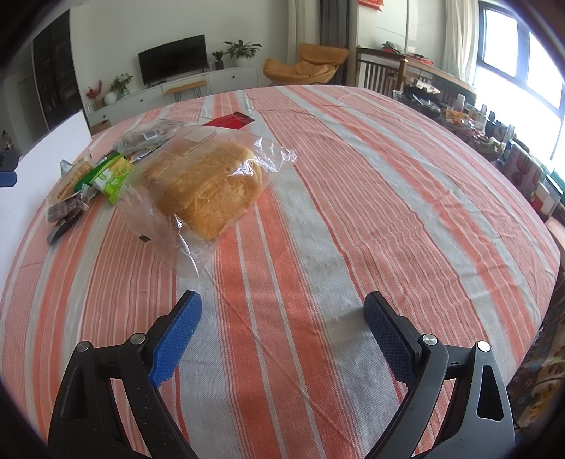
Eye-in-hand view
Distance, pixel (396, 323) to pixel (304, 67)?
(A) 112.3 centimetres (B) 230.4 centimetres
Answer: B
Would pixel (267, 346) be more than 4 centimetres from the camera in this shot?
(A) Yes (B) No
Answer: A
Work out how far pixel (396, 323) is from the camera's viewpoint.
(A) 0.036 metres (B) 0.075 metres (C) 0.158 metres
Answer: B
